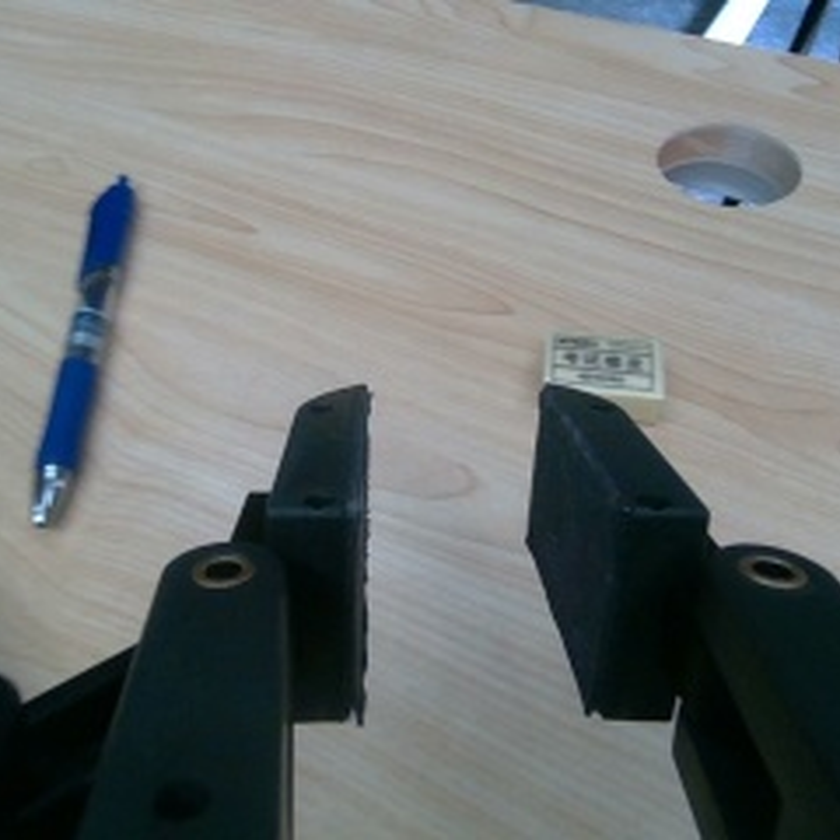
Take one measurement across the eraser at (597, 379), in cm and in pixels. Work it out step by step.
Actual size ≈ 3.2 cm
Endpoints: (543, 377), (662, 382)
Size in pixels = √((662 - 543)² + (382 - 377)²) = 119 px
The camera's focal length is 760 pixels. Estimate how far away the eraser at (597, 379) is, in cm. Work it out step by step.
Depth = focal length × actual size / size in pixels = 760 × 3.2 / 119 = 20.4 cm
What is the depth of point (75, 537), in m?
0.204
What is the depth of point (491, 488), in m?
0.204
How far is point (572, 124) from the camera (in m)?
0.299
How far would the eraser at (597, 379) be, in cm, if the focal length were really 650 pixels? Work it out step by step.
Depth = focal length × actual size / size in pixels = 650 × 3.2 / 119 = 17.5 cm
